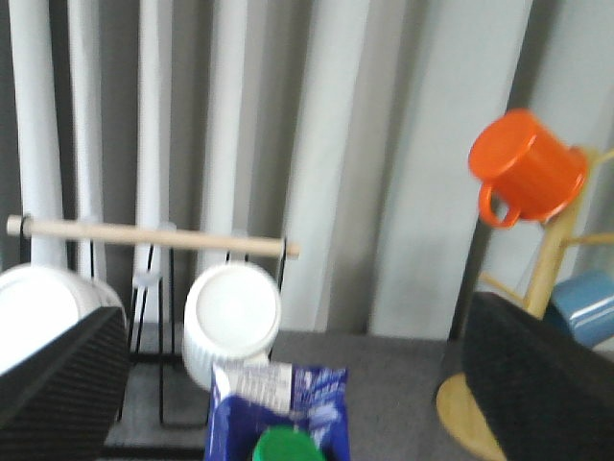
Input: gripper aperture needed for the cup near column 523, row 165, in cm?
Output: 10 centimetres
